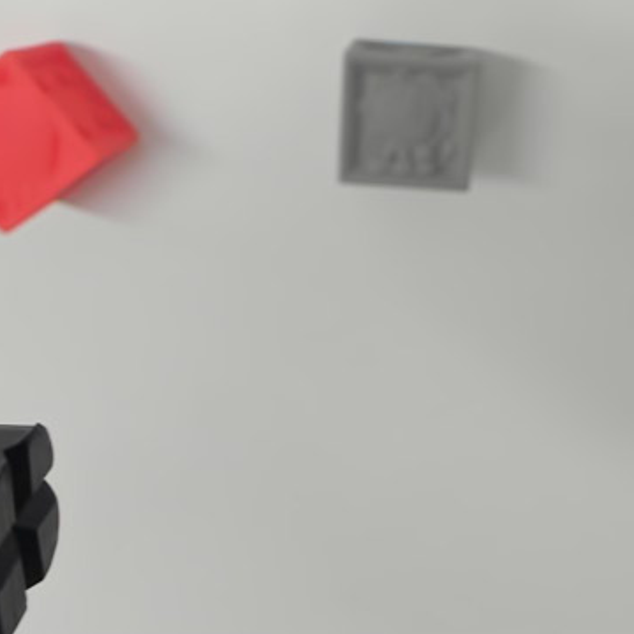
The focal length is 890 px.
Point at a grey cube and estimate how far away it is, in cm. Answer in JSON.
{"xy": [409, 92], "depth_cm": 35.5}
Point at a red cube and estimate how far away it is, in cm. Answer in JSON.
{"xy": [30, 124], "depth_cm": 35.8}
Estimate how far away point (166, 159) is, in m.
0.41
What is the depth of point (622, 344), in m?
0.44
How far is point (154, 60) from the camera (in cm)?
40.1
